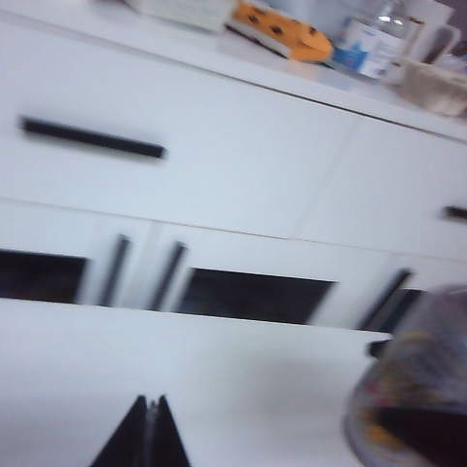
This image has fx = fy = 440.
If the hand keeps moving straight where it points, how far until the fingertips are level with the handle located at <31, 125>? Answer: Around 365 millimetres to go.
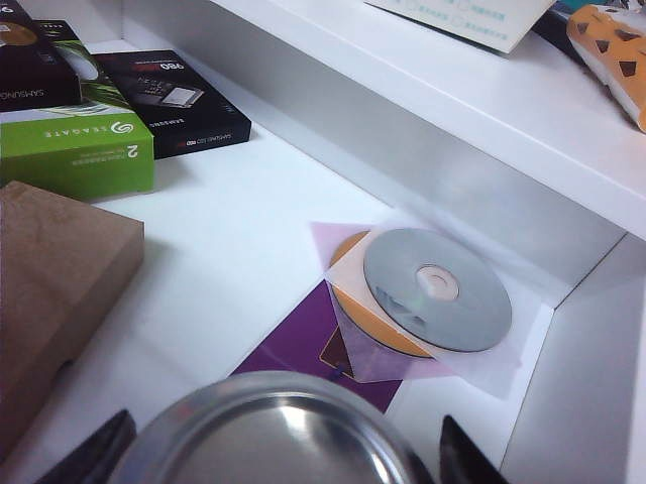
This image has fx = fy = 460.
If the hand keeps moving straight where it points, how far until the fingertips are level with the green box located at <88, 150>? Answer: Around 214 millimetres to go.
